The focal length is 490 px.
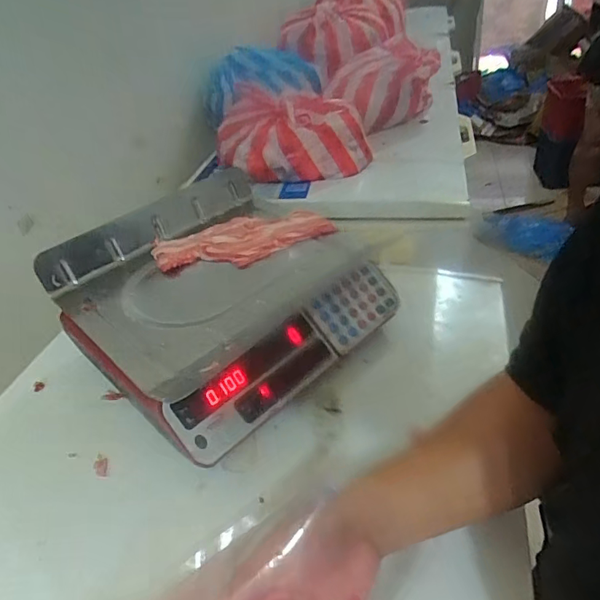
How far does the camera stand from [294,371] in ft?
1.904

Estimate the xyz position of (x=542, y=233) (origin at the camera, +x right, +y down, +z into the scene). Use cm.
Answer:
(113.3, -31.2, 226.7)

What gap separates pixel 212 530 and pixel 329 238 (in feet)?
1.310

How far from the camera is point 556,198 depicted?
8.479 feet

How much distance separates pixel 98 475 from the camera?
536mm

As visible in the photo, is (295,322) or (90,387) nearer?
(295,322)

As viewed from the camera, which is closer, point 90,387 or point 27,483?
point 27,483

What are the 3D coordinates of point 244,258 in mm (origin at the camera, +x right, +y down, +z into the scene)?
(-74, -56, 656)

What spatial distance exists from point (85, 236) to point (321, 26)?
115.0 cm

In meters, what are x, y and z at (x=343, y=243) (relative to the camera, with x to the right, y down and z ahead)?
(0.061, -0.079, 0.684)

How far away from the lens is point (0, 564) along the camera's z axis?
469 millimetres

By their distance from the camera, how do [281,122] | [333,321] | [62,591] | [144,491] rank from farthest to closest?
1. [281,122]
2. [333,321]
3. [144,491]
4. [62,591]

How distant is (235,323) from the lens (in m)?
0.559

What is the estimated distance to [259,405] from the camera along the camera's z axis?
1.805 feet

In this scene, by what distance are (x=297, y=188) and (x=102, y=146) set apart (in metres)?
0.464

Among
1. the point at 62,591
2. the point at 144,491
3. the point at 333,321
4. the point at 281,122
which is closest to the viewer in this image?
the point at 62,591

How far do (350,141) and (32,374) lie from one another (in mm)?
761

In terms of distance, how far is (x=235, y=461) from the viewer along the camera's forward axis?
529 mm

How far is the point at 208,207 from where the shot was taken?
0.742m

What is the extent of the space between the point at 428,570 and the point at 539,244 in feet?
7.099

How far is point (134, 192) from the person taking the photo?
1.281 m

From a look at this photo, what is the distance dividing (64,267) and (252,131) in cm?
54.5
